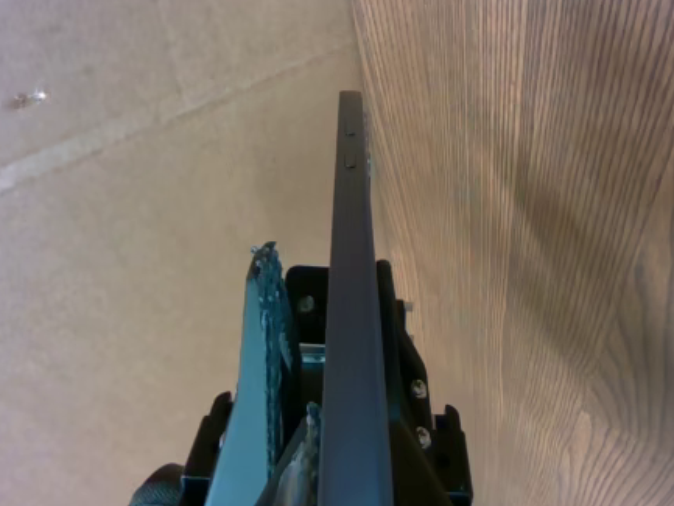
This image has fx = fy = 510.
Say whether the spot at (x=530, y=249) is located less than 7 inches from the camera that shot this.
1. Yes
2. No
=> 2.
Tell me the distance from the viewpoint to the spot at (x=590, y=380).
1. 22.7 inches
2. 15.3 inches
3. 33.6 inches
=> 2.
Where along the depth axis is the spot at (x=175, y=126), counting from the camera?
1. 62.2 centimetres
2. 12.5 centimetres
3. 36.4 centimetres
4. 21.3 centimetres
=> 3.
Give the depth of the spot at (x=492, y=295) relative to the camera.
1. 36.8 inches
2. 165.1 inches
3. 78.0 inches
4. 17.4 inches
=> 4.
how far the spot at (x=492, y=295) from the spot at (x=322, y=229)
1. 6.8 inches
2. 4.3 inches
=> 1.
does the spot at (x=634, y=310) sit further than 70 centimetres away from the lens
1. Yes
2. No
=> 2.
